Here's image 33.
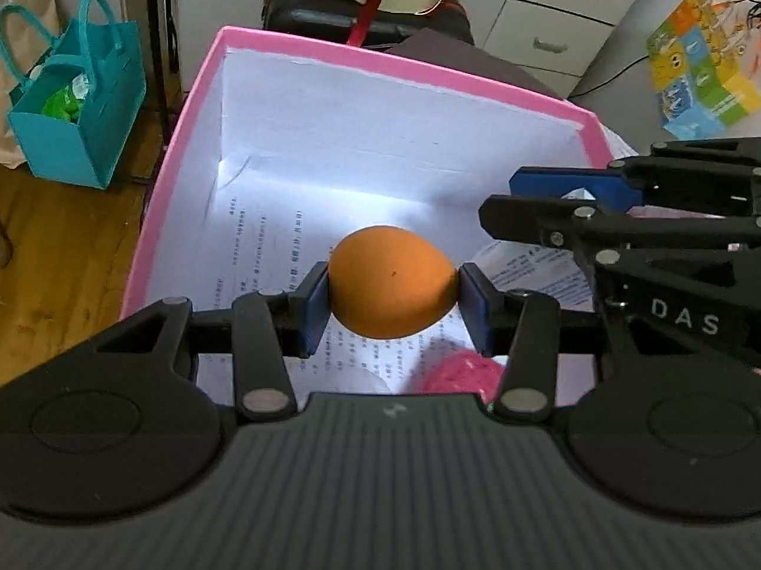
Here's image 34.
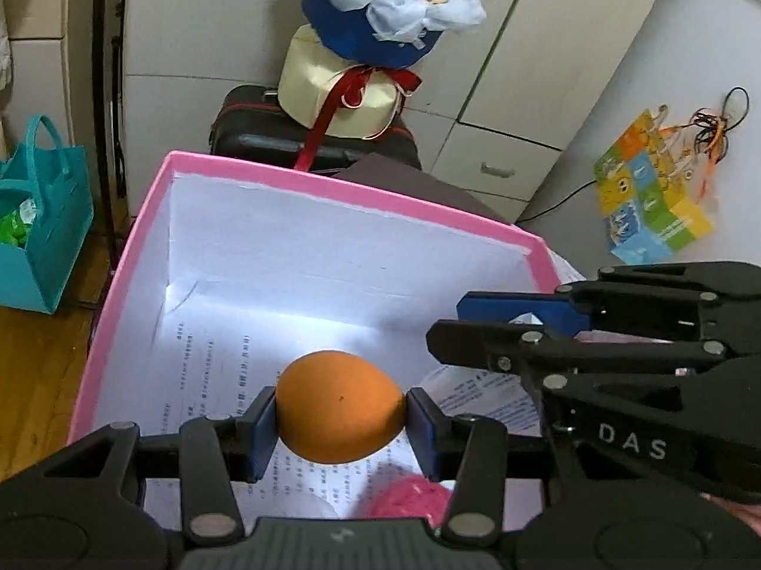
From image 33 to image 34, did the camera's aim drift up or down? up
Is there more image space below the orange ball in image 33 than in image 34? yes
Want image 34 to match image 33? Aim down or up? down
